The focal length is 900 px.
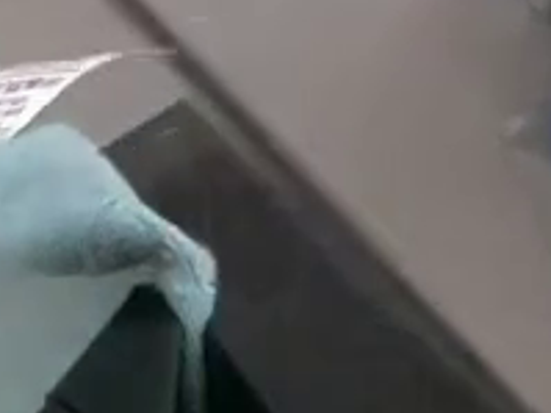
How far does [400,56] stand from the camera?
2.23m

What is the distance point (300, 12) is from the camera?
86.24 inches

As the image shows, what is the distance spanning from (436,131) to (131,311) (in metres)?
2.06

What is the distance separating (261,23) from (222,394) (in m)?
2.07

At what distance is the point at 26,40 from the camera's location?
1.79 metres

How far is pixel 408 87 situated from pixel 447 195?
30.3 centimetres

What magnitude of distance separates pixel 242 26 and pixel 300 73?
0.568 feet

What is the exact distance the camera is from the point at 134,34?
1.93 metres

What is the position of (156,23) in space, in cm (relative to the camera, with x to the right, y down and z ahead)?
(-26.6, -40.6, 197.1)

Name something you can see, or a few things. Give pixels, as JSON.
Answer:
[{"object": "white tag", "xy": [9, 101]}]

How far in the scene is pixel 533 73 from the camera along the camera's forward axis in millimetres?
2390

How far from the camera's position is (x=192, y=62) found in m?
1.94

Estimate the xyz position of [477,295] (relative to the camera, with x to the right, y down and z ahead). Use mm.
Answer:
(380, 170, 1876)

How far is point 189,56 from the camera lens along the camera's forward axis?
6.404 ft

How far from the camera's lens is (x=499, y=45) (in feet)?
7.89
